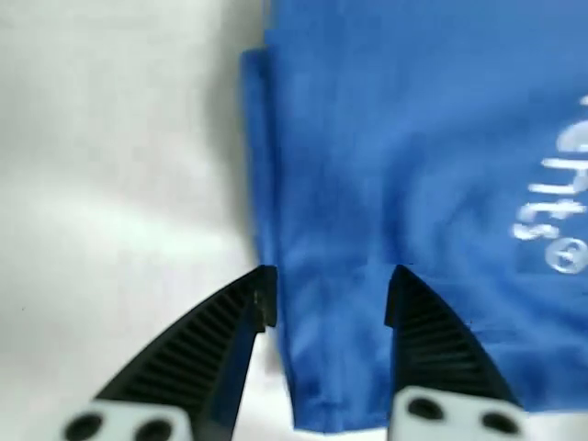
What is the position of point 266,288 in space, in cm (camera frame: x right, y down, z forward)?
(-0.8, 2.0, 12.3)

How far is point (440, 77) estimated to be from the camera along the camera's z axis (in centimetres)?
11.6

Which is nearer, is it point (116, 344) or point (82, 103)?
point (82, 103)

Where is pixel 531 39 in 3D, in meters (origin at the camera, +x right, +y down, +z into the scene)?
(0.064, -0.048, 0.112)

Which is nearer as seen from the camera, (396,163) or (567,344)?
(396,163)

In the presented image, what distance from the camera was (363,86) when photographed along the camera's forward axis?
0.116 meters

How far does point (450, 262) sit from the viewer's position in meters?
0.139

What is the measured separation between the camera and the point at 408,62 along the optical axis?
0.114m

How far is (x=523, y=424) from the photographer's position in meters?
0.073

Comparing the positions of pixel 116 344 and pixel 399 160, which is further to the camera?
pixel 116 344

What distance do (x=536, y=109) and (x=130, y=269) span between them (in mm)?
145

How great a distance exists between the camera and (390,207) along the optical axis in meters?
0.132

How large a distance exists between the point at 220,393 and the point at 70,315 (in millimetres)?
108

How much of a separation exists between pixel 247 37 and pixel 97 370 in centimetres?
15.5

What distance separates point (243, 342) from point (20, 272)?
0.336ft

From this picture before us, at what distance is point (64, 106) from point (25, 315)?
3.64 inches

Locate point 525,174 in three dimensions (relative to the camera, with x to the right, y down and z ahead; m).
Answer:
(0.073, -0.015, 0.131)

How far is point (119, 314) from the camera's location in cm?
16.8

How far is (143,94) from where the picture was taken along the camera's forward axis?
12.3 centimetres

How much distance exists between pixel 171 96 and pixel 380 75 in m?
0.061

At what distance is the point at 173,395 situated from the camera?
0.082 m
